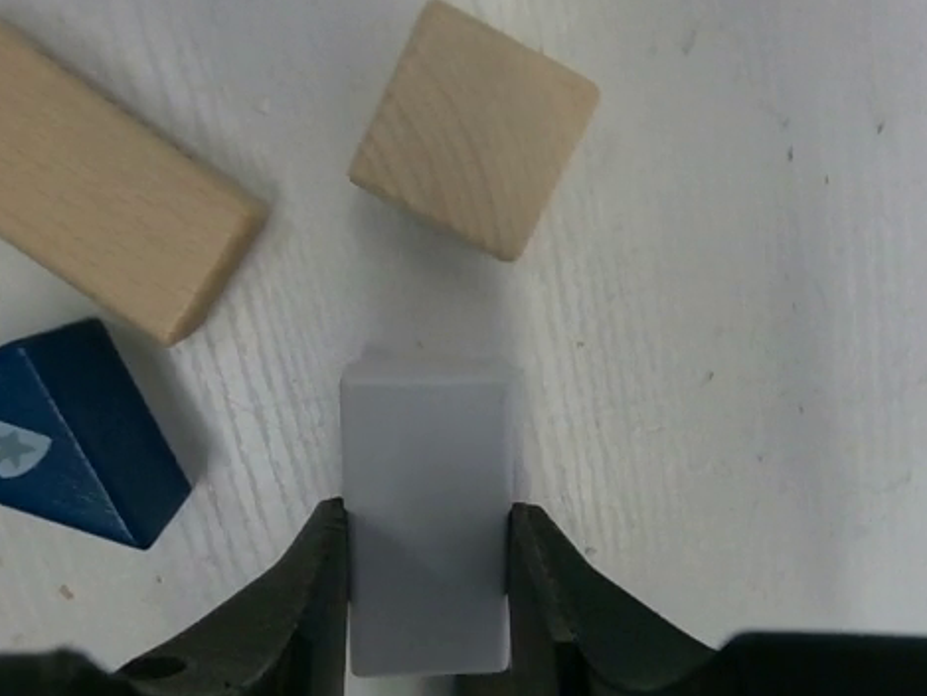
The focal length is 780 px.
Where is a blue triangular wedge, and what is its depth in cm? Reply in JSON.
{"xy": [24, 435], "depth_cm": 12.7}
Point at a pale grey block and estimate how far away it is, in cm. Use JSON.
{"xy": [429, 515], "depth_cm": 13.8}
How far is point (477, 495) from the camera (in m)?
0.14
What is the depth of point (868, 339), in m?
0.16
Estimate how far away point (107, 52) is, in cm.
14.1
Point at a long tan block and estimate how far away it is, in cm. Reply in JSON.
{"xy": [66, 167], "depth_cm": 13.2}
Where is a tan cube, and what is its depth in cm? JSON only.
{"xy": [473, 125], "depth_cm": 11.9}
